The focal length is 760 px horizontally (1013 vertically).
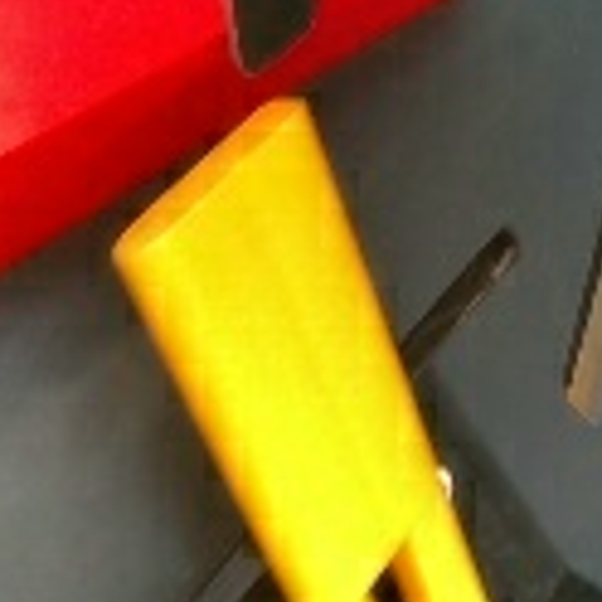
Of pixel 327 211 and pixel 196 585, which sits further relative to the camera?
pixel 196 585

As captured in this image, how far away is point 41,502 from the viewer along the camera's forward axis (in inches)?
8.42

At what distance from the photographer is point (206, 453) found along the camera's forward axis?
0.742ft

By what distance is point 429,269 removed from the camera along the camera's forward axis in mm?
257

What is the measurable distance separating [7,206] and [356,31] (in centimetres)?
12.1

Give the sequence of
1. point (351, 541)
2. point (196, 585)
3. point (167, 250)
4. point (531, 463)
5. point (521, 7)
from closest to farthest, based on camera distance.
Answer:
point (167, 250)
point (351, 541)
point (196, 585)
point (531, 463)
point (521, 7)

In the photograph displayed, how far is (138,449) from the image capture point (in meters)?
0.22

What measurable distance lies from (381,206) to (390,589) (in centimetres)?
9.6

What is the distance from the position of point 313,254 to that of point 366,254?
109 millimetres

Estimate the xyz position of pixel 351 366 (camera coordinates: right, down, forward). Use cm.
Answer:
(1.1, 1.0, 15.4)

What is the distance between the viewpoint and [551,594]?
23.0cm

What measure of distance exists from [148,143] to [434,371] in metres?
0.10

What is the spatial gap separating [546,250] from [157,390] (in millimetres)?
141

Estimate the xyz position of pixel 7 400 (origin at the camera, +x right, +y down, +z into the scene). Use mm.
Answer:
(-81, 21, 218)

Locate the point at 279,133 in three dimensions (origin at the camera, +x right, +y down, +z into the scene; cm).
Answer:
(-0.4, -2.3, 13.9)

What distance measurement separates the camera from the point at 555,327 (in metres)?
0.26

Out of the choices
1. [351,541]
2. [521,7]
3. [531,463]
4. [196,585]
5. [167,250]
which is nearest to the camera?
[167,250]

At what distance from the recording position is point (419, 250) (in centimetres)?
25.8

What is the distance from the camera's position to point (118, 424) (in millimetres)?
223

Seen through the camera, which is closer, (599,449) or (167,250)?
(167,250)

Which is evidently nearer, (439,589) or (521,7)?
(439,589)

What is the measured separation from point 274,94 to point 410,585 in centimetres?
13.2

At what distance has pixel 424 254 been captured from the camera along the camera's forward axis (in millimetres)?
257
